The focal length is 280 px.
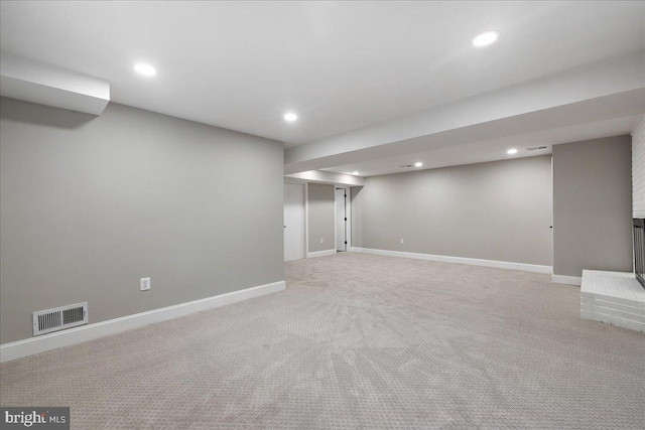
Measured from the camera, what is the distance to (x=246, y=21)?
180 cm

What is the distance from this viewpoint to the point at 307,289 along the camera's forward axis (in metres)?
4.72

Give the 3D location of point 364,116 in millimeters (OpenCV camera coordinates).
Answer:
(528, -1247, 3545)

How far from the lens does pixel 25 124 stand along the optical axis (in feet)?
8.38

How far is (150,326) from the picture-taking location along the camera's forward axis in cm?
319

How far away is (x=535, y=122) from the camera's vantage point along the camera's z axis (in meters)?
2.94

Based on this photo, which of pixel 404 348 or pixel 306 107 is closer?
pixel 404 348

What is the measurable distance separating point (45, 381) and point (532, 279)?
678 cm

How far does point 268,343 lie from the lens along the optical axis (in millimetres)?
2740

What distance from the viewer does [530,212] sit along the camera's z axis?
5.92 meters

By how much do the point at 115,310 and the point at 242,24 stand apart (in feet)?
10.2

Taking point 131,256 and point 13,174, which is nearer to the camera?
point 13,174

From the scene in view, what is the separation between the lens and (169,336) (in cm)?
293

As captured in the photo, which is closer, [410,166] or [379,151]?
[379,151]

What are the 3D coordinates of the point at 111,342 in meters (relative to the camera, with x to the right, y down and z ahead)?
(-2.10, 1.27, 2.79)

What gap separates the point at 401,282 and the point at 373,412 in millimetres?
3524

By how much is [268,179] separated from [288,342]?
2.61 m

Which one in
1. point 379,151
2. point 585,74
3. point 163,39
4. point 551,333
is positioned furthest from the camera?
point 379,151

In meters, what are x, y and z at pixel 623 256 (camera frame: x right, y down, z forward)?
(4.71, 0.65, 4.40)

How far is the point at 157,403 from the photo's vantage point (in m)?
1.90

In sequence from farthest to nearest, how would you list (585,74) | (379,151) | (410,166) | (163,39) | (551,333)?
(410,166), (379,151), (551,333), (585,74), (163,39)

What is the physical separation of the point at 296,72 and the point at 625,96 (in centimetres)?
274

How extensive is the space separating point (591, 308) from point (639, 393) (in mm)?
1601
